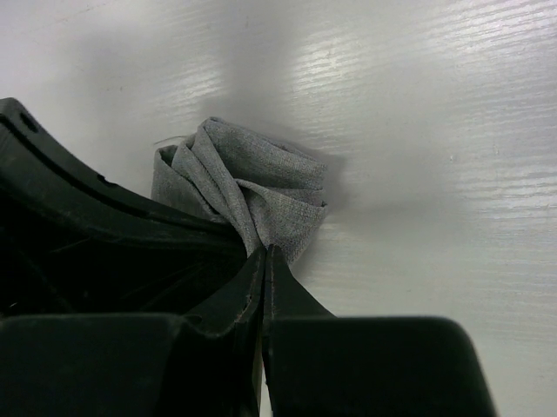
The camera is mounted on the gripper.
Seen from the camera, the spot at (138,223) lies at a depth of 5 in.
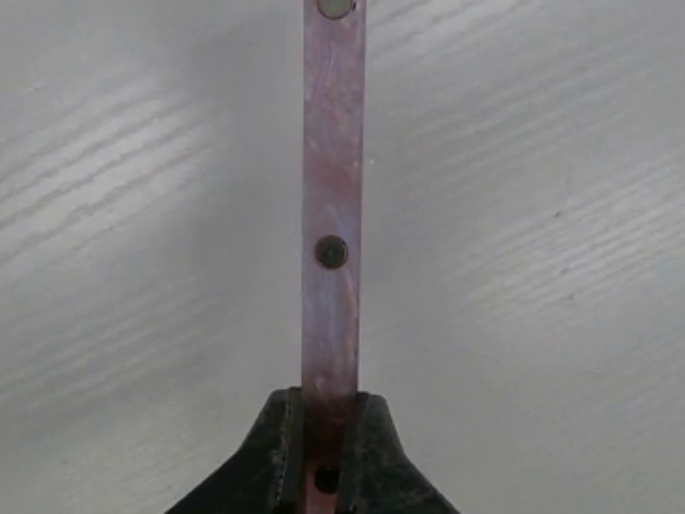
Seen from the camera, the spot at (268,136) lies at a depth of 7 in.
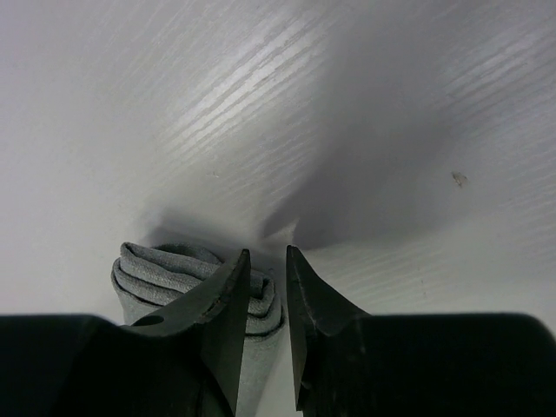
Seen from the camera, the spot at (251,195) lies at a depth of 6 in.
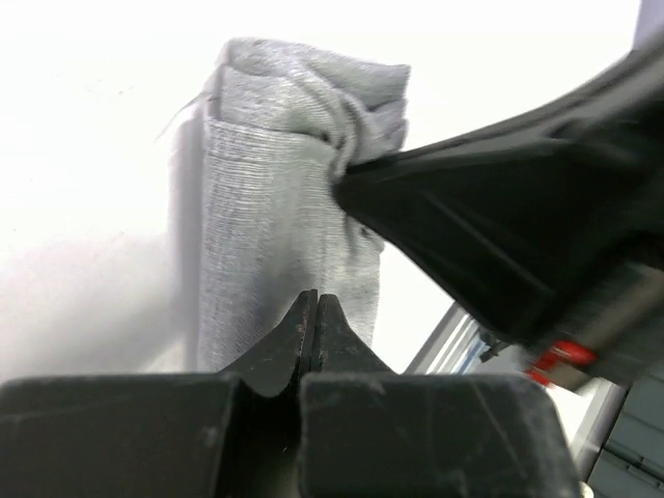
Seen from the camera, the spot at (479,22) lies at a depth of 8 in.
